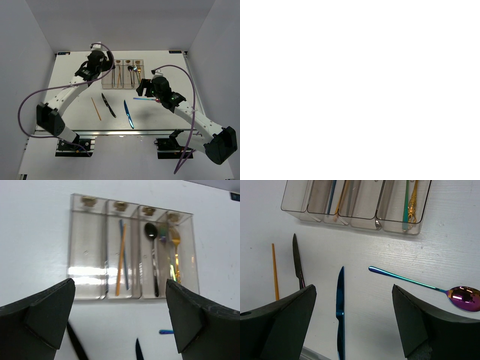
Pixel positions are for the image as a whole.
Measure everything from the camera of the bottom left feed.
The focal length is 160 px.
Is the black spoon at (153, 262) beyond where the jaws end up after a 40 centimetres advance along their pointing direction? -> No.
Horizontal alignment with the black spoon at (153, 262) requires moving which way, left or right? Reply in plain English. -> The black spoon at (153, 262) is positioned to the gripper's right.
